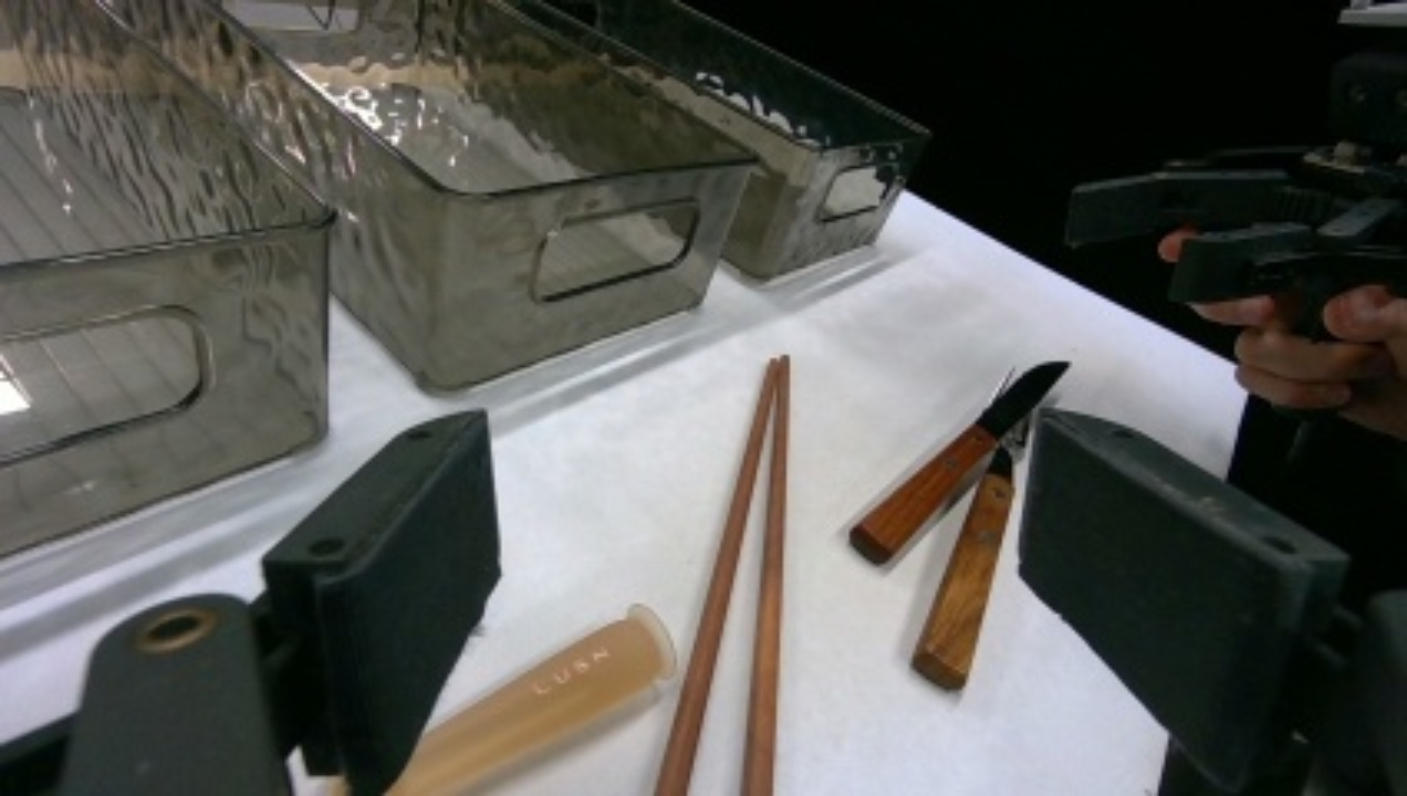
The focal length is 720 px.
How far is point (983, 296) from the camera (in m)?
0.472
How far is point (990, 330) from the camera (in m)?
0.434
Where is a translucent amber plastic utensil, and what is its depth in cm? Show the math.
Position in the image: (602, 671)
Opposite edges: (512, 682), (550, 745)
Apparent size = √((550 - 512)² + (745 - 682)²) = 74 px
Real size ≈ 1.7 cm
Depth = focal length × real size / apparent size = 720 × 1.7 / 74 = 16.5 cm
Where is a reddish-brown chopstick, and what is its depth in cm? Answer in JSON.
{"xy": [705, 655], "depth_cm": 19.6}
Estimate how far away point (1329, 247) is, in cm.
24.1
